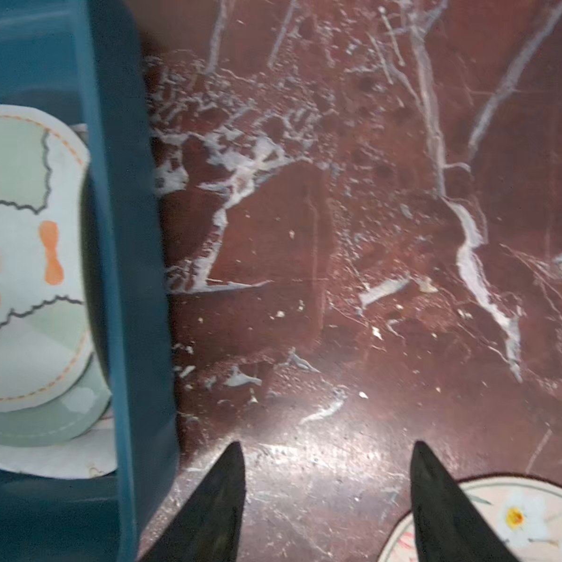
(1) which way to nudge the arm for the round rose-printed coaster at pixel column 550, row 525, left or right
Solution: right
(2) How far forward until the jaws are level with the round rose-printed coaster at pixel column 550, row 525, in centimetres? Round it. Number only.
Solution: 5
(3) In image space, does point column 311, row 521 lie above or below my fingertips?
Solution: below
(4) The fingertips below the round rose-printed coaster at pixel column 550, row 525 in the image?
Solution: no
